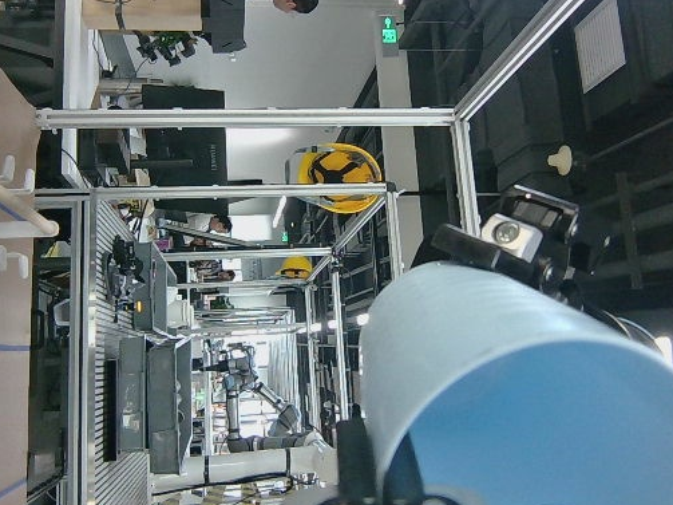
[INFO] the surface at 95,169 distance from lens: 1.89 m
[INFO] camera range to the surface at 118,221: 2.12 m
[INFO] distant one of the surface at 462,300, the surface at 154,27: The surface at 154,27
[INFO] measured depth of the surface at 356,482: 0.13 m
[INFO] the surface at 15,127 distance from viewpoint: 1.13 m
[INFO] the surface at 356,482 / the surface at 15,127 distance: 1.20 m
